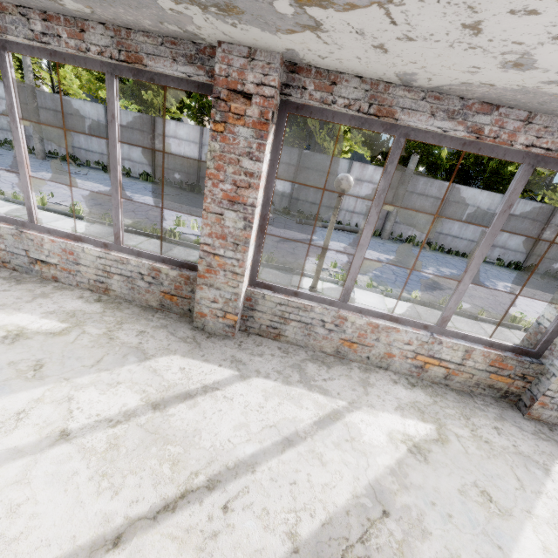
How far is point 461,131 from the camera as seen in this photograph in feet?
8.75

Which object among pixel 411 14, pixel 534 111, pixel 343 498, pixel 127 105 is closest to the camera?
pixel 411 14

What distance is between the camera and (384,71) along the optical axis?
2.34 metres

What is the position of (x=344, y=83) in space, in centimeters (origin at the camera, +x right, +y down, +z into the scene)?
(63, -187, 266)

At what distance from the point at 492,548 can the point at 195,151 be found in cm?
1933

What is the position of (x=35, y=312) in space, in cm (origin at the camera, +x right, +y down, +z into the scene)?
(-307, 42, 352)

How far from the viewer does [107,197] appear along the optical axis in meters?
12.8

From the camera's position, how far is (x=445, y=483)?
2600 millimetres

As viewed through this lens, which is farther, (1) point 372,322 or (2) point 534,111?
(1) point 372,322

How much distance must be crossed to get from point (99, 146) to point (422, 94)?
2120 centimetres

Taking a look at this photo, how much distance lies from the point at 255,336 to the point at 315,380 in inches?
40.6

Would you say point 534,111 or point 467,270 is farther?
point 467,270

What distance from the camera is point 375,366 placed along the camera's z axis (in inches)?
153

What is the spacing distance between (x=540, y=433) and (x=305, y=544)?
131 inches

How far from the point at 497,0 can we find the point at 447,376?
3.84 metres

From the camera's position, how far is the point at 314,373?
355 cm

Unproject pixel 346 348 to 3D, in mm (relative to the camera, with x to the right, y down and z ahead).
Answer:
(931, 955, 3846)

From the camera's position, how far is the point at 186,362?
328 centimetres

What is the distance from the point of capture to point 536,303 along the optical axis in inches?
456

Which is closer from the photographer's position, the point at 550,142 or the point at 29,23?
the point at 550,142

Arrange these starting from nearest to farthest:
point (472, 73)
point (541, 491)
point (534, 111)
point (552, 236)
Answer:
1. point (472, 73)
2. point (534, 111)
3. point (541, 491)
4. point (552, 236)

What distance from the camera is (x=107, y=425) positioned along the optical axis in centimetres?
245

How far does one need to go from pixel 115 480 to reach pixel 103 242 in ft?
9.78
